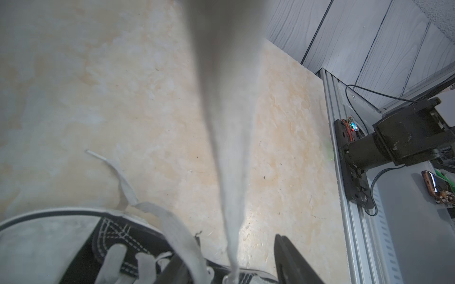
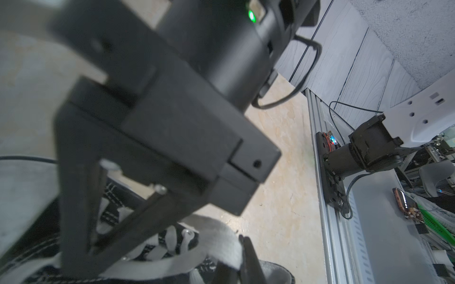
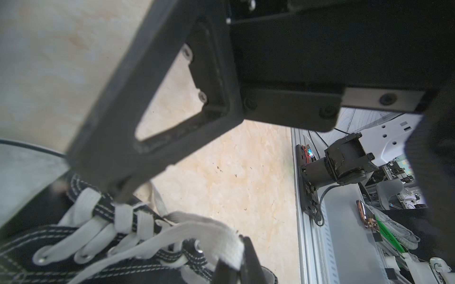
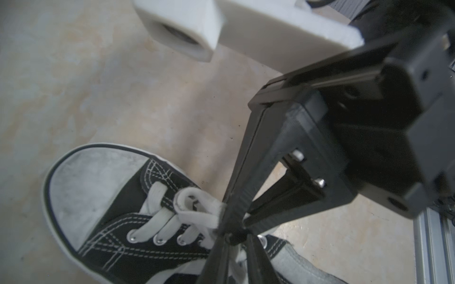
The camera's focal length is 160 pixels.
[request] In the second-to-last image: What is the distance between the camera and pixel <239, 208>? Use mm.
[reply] 236 millimetres
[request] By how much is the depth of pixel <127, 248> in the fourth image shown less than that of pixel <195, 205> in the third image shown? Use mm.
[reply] 84 millimetres
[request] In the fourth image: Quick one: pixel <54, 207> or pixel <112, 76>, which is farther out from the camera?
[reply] pixel <112, 76>
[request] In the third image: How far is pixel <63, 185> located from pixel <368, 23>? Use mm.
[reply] 166 millimetres
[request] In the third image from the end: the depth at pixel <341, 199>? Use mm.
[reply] 338 millimetres
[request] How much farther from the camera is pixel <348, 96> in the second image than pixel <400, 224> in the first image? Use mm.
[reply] 220 millimetres
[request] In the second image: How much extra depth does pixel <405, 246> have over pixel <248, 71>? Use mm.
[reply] 364 millimetres
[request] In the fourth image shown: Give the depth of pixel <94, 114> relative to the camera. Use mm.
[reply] 158 millimetres
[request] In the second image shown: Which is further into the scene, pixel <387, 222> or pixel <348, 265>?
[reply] pixel <387, 222>
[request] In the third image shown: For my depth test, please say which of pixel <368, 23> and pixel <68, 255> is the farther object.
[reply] pixel <68, 255>
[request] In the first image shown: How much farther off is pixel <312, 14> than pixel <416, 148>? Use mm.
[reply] 166 millimetres
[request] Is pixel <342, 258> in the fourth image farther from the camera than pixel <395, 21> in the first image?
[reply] no
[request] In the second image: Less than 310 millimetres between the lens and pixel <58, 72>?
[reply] yes
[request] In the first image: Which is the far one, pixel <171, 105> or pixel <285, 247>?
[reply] pixel <171, 105>
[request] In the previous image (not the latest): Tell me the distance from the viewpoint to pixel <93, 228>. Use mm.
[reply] 98 millimetres
